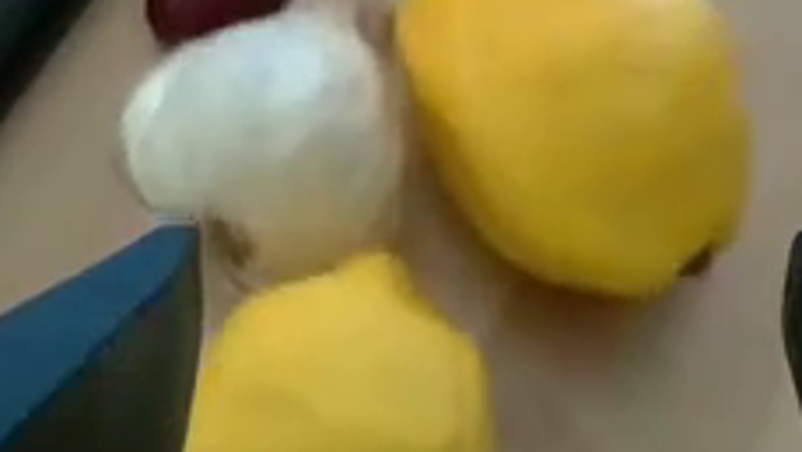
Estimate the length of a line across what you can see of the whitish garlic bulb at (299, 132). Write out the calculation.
Actual span ~ 4.1 cm
Edge pixels: (149, 203), (394, 89)
Span in the image = sqrt((394 - 149)**2 + (203 - 89)**2) = 270 px
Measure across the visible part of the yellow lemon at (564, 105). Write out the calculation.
Actual span ~ 4.9 cm
Edge pixels: (424, 143), (732, 60)
Span in the image = sqrt((732 - 424)**2 + (143 - 60)**2) = 319 px
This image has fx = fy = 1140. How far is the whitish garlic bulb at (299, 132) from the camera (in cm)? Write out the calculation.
Distance = focal length * actual span / span in the image = 1140 * 4.1 / 270 = 17.3 cm
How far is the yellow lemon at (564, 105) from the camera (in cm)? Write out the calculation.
Distance = focal length * actual span / span in the image = 1140 * 4.9 / 319 = 17.5 cm
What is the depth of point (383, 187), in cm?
17.3
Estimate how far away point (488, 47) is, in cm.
17.0
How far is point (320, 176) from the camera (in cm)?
16.9
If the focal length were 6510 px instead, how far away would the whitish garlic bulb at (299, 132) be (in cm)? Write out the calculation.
Distance = focal length * actual span / span in the image = 6510 * 4.1 / 270 = 98.9 cm
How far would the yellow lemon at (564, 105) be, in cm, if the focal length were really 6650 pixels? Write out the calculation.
Distance = focal length * actual span / span in the image = 6650 * 4.9 / 319 = 102.1 cm
